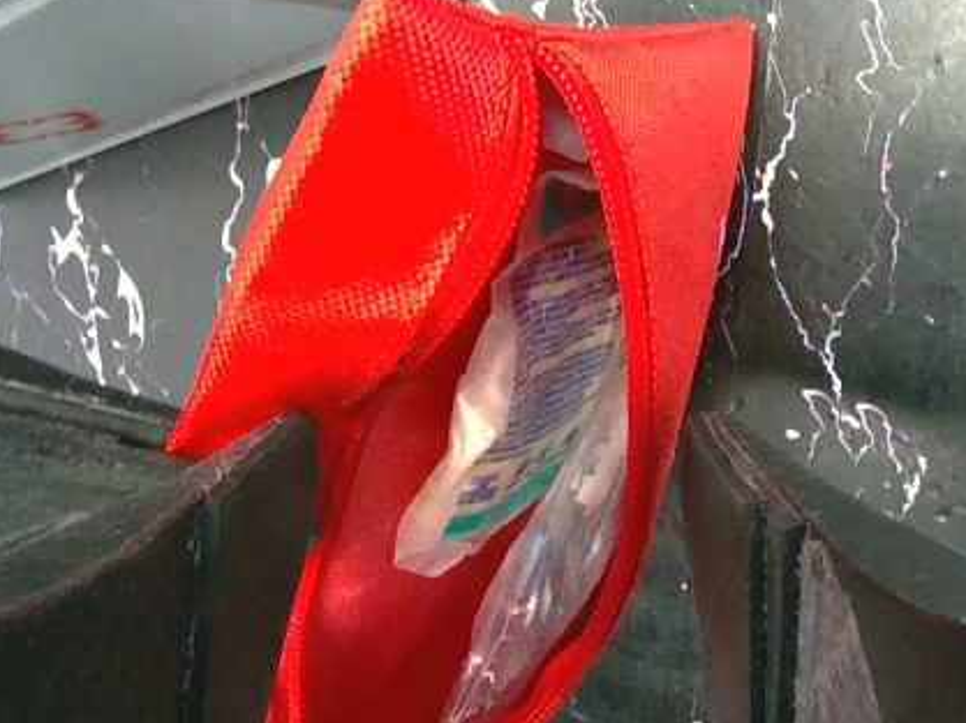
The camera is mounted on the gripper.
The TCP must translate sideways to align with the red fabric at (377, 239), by 1.5 centimetres left.
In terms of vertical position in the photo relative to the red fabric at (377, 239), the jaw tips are further down.
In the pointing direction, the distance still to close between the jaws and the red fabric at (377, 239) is 0.6 centimetres.
